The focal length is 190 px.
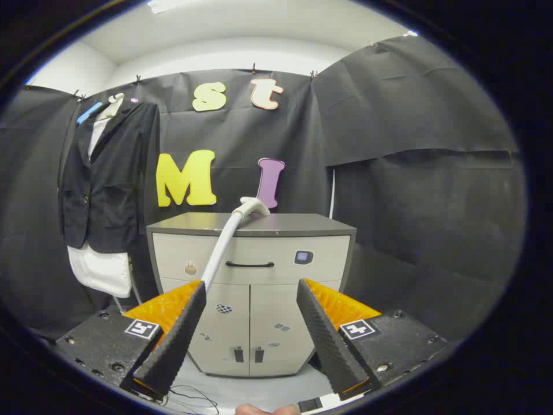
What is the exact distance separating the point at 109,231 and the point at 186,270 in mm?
294

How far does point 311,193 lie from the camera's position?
1000 millimetres

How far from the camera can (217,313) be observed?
1.431ft

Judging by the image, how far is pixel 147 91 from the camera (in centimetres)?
72.4

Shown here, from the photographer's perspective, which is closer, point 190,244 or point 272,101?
point 190,244

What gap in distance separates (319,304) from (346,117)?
0.94 meters

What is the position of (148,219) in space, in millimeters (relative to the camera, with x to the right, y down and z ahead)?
(-382, 42, 463)

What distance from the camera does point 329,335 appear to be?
2.80 inches

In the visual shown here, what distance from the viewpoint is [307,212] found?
1.02 metres

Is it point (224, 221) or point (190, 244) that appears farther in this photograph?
point (224, 221)

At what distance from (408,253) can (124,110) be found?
121.7 cm

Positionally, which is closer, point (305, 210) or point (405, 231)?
point (405, 231)

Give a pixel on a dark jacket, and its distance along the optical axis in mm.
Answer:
[109,173], 391 mm

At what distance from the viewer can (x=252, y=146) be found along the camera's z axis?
3.052ft

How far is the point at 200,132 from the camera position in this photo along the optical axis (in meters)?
0.85

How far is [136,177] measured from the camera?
447 mm

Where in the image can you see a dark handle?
(250,265)

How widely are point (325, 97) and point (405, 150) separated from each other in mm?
620

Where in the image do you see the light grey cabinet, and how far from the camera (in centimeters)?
(256,311), 45.0 centimeters

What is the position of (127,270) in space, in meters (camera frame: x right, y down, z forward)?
(-0.463, 0.229, 0.411)
